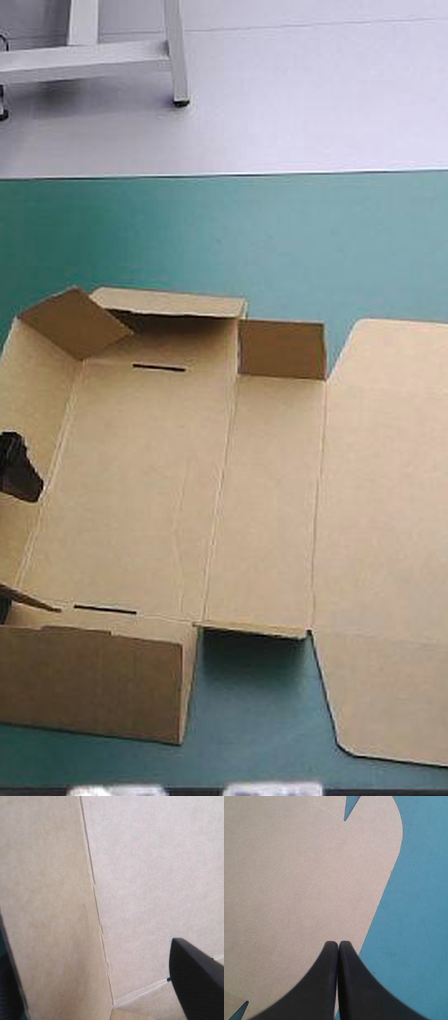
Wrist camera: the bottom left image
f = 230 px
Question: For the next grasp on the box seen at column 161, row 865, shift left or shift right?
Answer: right

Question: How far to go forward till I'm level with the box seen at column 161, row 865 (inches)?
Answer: 3.5

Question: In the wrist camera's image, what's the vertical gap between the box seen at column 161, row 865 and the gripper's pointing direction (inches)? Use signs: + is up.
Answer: 1.1

